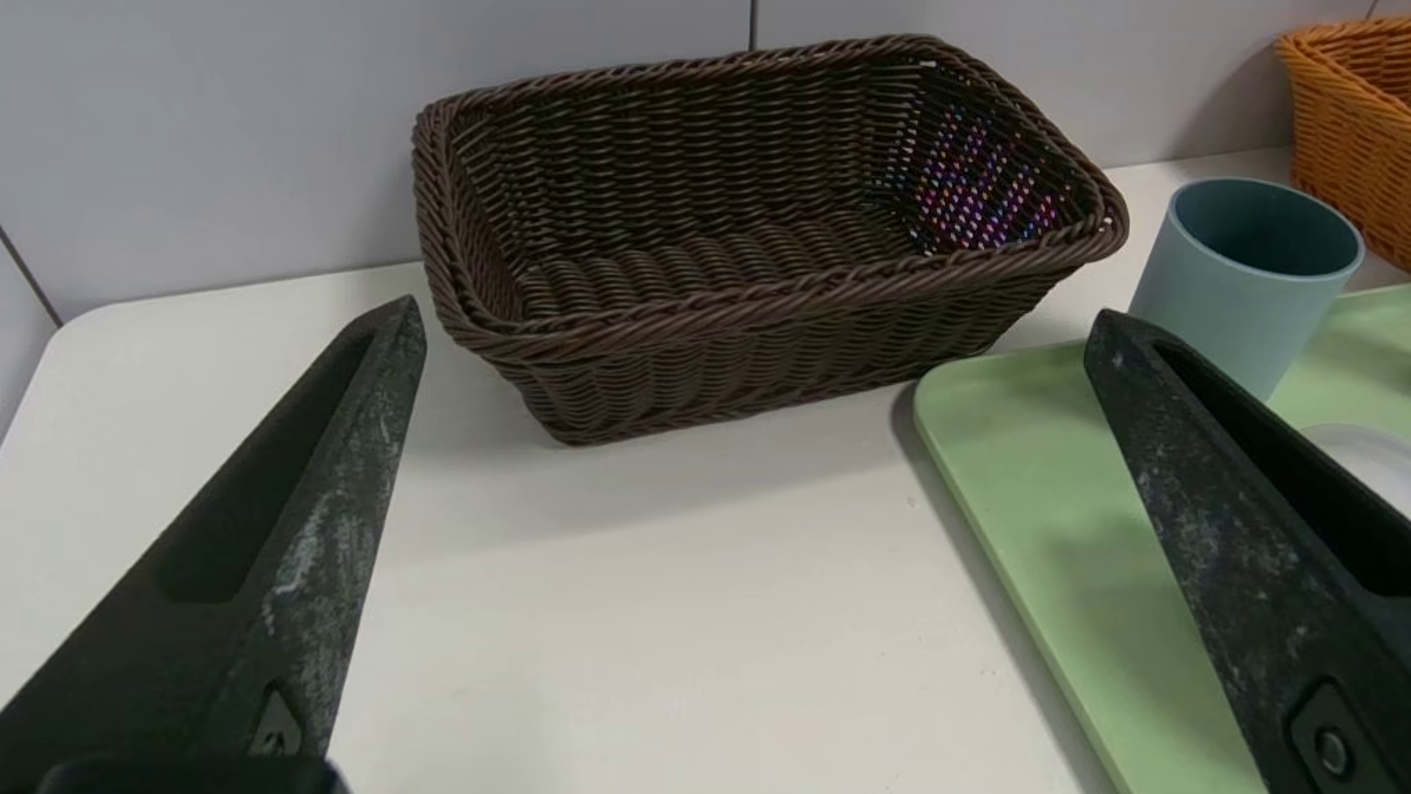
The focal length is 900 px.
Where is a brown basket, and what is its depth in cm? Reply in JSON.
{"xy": [749, 230], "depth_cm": 52.5}
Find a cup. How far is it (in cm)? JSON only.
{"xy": [1267, 244], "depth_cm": 38.6}
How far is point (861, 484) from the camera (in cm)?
39.8
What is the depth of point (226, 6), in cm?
41.0
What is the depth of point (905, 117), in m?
0.506
